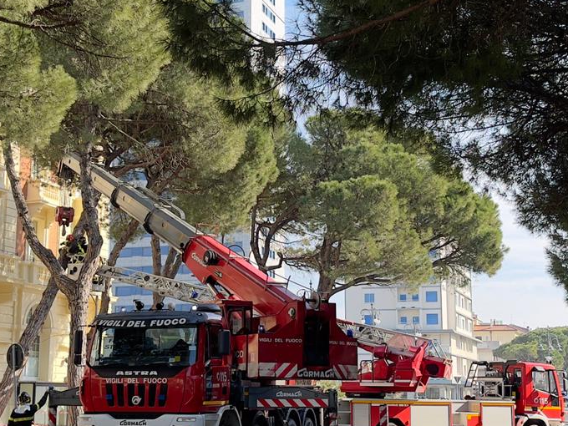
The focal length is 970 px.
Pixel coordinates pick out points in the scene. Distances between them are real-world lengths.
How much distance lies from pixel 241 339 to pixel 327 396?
4047mm

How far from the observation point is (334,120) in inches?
559

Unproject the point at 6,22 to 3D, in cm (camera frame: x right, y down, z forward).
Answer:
(-439, -301, 1514)

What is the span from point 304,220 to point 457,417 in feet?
33.2

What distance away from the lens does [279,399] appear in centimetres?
1877

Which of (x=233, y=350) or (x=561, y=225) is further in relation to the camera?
(x=561, y=225)

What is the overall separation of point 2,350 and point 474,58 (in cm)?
2611

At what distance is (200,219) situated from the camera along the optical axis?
2780 cm

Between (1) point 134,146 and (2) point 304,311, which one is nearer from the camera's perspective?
(2) point 304,311

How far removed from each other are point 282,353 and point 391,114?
23.7ft

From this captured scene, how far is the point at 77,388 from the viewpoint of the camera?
56.2 ft

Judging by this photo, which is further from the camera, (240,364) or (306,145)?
(306,145)

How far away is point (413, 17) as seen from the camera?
10.7m

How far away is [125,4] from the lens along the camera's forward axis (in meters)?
16.2

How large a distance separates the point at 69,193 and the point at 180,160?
6.31m

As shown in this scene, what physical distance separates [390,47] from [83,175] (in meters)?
13.2

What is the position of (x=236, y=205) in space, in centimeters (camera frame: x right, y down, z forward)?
(-136, -20, 2774)

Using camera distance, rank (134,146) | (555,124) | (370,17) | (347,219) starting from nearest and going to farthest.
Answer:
(370,17), (555,124), (134,146), (347,219)

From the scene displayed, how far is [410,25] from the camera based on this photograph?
10.7 meters

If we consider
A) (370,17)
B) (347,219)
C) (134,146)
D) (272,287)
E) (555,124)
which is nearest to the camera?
(370,17)

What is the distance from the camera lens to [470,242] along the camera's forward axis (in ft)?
123

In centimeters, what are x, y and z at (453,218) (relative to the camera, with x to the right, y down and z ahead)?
(640, 21, 3691)

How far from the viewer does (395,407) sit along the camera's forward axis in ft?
87.2
